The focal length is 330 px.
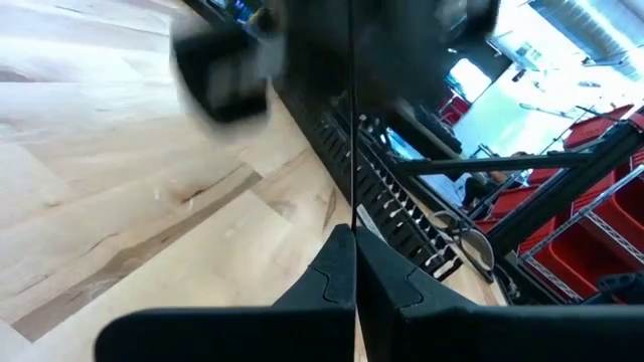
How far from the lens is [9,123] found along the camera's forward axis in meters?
0.17

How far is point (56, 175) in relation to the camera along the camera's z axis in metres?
0.16

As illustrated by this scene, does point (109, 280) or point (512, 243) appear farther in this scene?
point (512, 243)

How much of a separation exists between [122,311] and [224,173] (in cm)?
14.3

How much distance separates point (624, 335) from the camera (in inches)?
1.41

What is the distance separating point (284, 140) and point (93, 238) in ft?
0.89

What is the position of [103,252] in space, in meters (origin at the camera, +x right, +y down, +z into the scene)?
(-0.103, 0.032, 0.150)

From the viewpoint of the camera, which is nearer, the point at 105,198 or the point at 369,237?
the point at 369,237

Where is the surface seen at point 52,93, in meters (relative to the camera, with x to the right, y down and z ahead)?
(-0.171, -0.057, 0.203)

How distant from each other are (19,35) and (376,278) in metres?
0.30

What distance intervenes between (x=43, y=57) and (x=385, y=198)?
30.5 cm

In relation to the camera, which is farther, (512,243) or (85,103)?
(512,243)

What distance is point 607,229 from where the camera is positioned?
5.350ft

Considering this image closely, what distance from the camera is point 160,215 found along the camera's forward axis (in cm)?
18.9

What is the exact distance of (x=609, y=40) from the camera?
2.89 m

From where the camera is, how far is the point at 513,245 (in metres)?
0.60

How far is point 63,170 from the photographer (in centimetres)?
16.8
